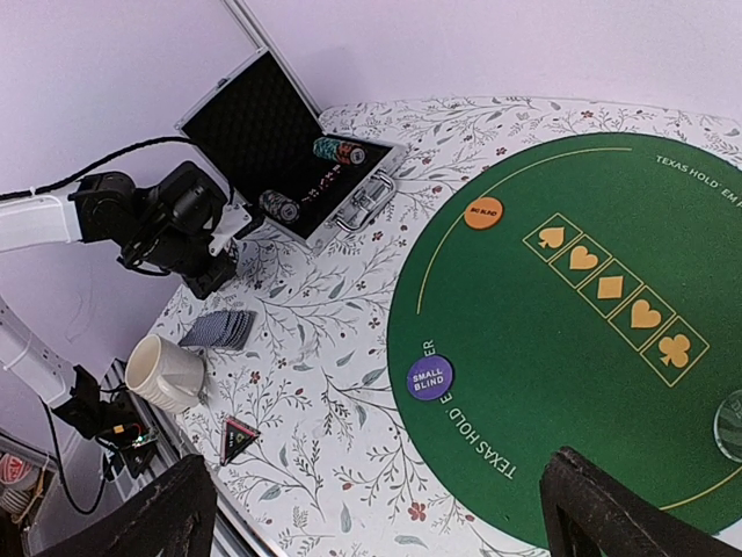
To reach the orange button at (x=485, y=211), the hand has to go right.
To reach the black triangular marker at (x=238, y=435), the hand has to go left.
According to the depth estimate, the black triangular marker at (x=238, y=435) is 44.1 centimetres from the camera.
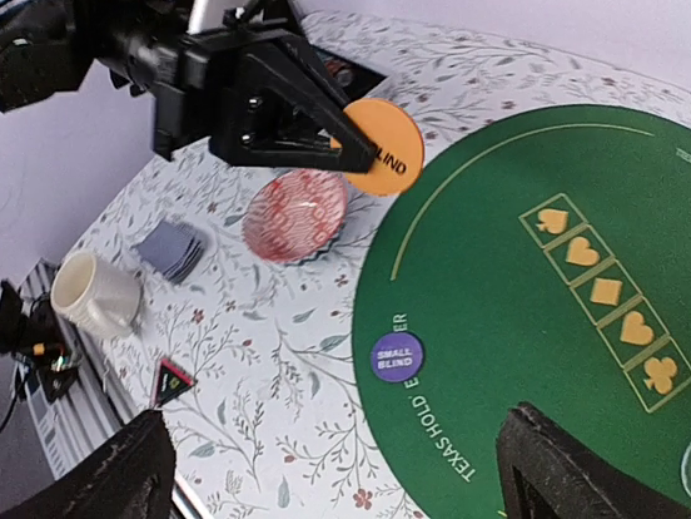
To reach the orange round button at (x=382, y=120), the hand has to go right.
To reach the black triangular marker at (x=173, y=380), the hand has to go left.
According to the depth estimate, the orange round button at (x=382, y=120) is 19.4 centimetres from the camera.
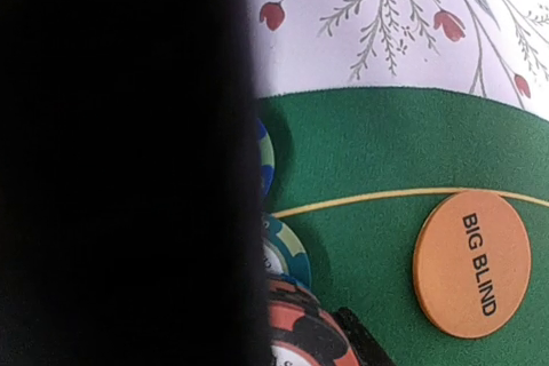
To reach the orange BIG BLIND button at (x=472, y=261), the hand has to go right.
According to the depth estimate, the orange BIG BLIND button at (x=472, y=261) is 10.4 centimetres from the camera.
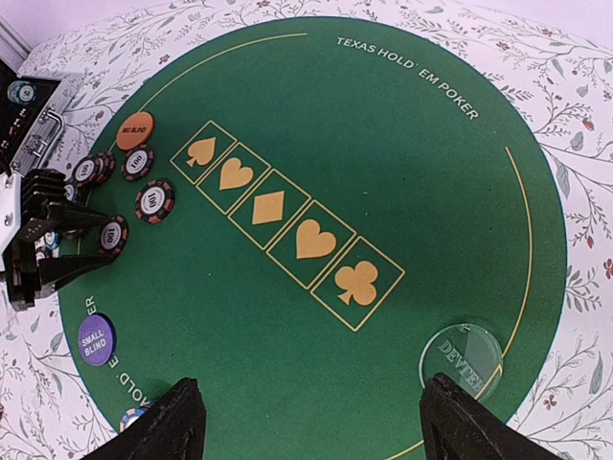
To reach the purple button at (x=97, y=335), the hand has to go left.
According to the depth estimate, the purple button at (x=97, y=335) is 23.8 centimetres from the camera.
